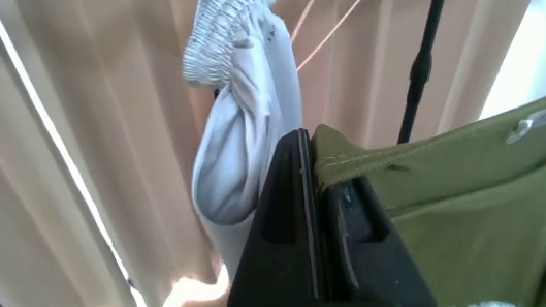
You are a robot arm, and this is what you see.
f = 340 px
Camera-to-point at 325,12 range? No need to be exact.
75cm.
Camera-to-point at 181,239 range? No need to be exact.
93cm.
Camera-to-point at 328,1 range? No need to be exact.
74cm.
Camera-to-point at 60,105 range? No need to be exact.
63cm.
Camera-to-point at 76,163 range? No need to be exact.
70cm.
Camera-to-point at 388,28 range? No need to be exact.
84cm.
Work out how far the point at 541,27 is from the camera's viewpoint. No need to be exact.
107cm.
